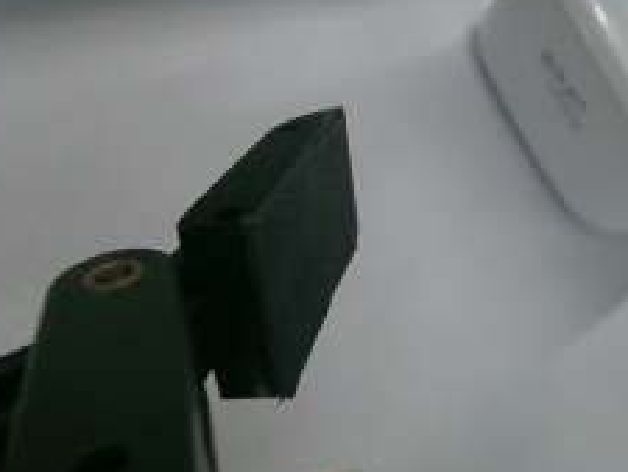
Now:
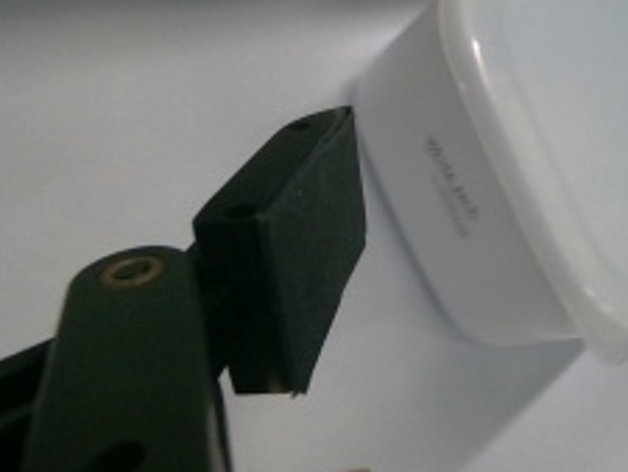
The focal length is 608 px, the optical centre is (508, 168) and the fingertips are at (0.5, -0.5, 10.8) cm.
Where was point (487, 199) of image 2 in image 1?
[595, 93]
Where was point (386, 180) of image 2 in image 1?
[506, 96]
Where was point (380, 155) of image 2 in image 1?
[499, 72]
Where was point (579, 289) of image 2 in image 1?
out of view
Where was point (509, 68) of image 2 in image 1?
out of view
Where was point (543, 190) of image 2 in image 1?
out of view
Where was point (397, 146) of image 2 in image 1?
[516, 63]
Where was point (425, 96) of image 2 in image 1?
[538, 19]
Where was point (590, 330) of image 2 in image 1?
out of view
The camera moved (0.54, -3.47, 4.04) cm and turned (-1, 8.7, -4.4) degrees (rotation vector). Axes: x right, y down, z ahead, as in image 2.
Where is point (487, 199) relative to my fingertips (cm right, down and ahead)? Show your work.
Match in image 1: (595, 93)
Lens distortion: small
With the camera's turn undone = (595, 93) rotated by (1, -8.7, 4.4) degrees = (508, 86)
Disparity in y = 86 − 199 = -113 px
Pixels from centre = 86 − 168 = -82 px
Depth = (focal length × move down − pixels from centre × move ahead) ÷ disparity = (608 × (-3.47) − (-82) × 4.04) ÷ (-113) = (-2109.76 − (-331.28)) ÷ (-113) = -1778.48 ÷ (-113) = 15.7 cm
Right of the camera = (x − centre x) × depth ÷ focal length = (487 − 508) × 15.7 ÷ 608 = -0.5 cm
Down from the camera = (y − centre y) × depth ÷ focal length = (199 − 168) × 15.7 ÷ 608 = 0.8 cm
Offset = (right, down, depth) − fingertips = (-0.5, 0.8, 15.7) − (0.5, -0.5, 10.8) = (-1.0, 1.3, 4.9) cm
Between the fingers? no
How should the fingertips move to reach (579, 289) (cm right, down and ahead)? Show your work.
Match in image 1: out of view, so can't triangulate
Estimated depth ≈ 14.9 cm
Right of the camera = (x − centre x) × depth ÷ focal length = (579 − 508) × 14.9 ÷ 608 = 1.7 cm
Down from the camera = (y − centre y) × depth ÷ focal length = (289 − 168) × 14.9 ÷ 608 = 3.0 cm
Offset = (right, down, depth) − fingertips = (1.7, 3.0, 14.9) − (0.5, -0.5, 10.8) = (1.2, 3.5, 4.1) cm
Between the fingers? no
